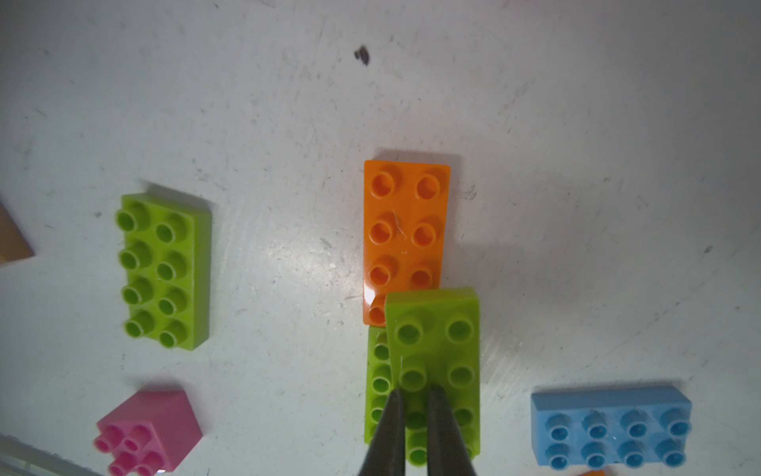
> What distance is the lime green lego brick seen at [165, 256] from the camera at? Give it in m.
0.116 meters.
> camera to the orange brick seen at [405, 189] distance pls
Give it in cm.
9.9 centimeters.
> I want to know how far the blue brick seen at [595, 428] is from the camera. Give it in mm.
120 millimeters.
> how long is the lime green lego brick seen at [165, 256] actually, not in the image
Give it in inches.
2.4 inches.
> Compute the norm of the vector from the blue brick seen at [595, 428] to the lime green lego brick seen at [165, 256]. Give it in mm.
205 millimeters.
